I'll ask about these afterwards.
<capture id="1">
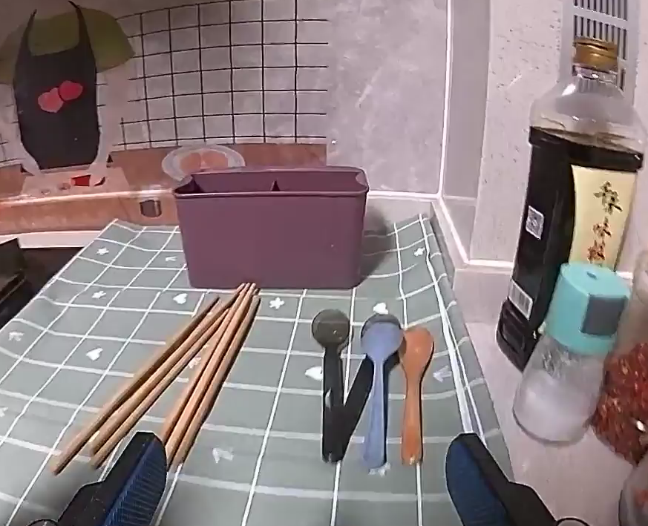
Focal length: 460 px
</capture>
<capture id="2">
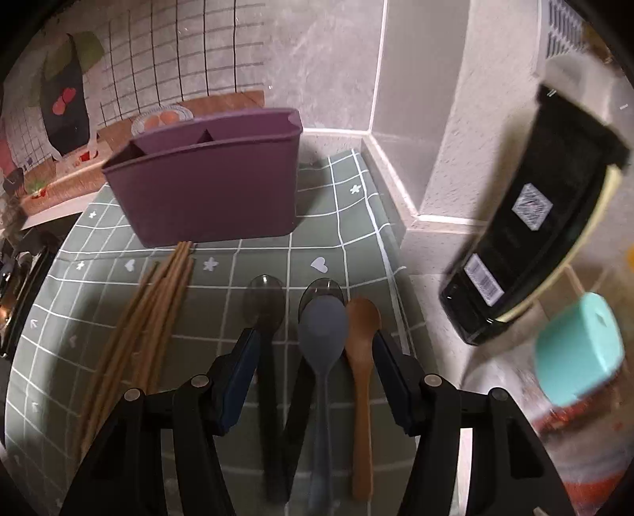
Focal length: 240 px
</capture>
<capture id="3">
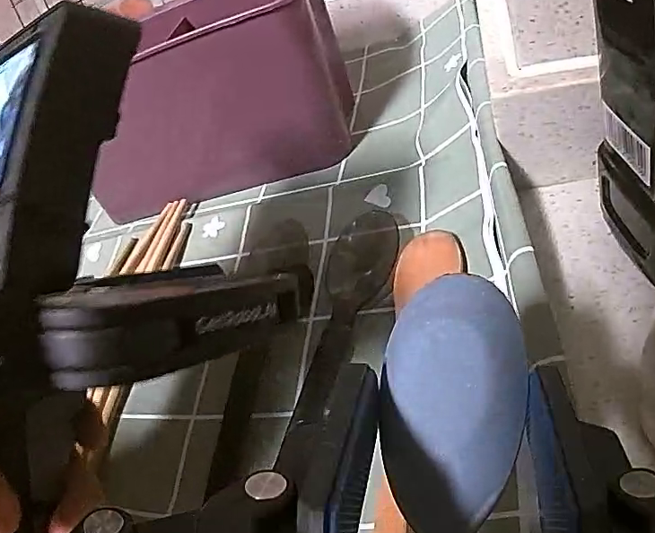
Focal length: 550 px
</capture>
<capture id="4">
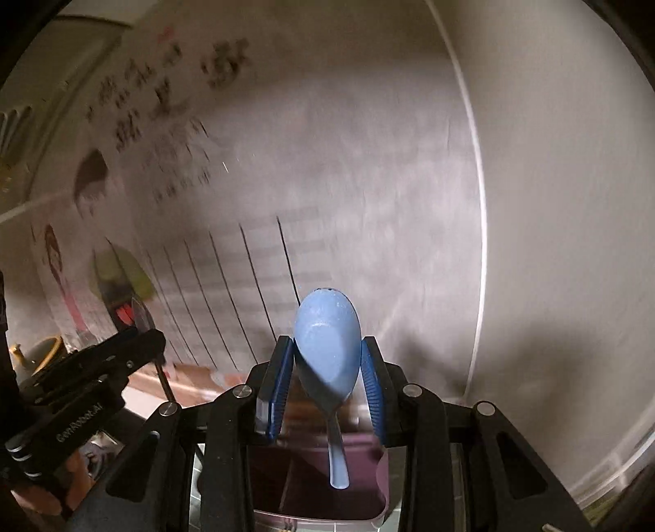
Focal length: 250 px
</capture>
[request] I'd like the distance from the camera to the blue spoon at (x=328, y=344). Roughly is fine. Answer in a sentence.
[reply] The blue spoon at (x=328, y=344) is at a depth of 0.11 metres.
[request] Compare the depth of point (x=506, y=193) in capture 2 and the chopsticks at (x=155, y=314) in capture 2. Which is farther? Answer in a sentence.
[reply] Of point (x=506, y=193) in capture 2 and the chopsticks at (x=155, y=314) in capture 2, the more distant from the viewpoint is the chopsticks at (x=155, y=314) in capture 2.
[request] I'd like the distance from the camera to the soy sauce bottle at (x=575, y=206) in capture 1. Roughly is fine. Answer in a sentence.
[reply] The distance between the lens and the soy sauce bottle at (x=575, y=206) in capture 1 is 0.28 metres.
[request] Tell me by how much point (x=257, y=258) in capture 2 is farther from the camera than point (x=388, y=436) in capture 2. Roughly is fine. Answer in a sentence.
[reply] Subtracting the depth of point (x=388, y=436) in capture 2 from that of point (x=257, y=258) in capture 2 gives 0.09 metres.
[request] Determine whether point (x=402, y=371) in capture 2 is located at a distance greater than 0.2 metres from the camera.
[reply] No
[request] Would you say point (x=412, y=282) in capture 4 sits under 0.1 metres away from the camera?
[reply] No
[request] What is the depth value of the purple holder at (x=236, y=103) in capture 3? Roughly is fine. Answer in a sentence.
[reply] The purple holder at (x=236, y=103) in capture 3 is at a depth of 0.29 metres.
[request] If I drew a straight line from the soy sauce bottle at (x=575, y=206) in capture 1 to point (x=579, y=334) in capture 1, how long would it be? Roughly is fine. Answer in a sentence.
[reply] As the crow flies, the soy sauce bottle at (x=575, y=206) in capture 1 to point (x=579, y=334) in capture 1 is 0.09 metres.
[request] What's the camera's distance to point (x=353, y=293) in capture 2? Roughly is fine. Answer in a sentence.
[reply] Point (x=353, y=293) in capture 2 appears at a camera distance of 0.19 metres.
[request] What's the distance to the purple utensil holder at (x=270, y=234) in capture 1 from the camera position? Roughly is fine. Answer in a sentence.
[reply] Measured from the camera, the purple utensil holder at (x=270, y=234) in capture 1 is 0.44 metres away.
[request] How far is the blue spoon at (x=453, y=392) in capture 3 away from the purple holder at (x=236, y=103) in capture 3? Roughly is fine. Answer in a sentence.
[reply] The segment joining the blue spoon at (x=453, y=392) in capture 3 and the purple holder at (x=236, y=103) in capture 3 has a length of 0.23 metres.
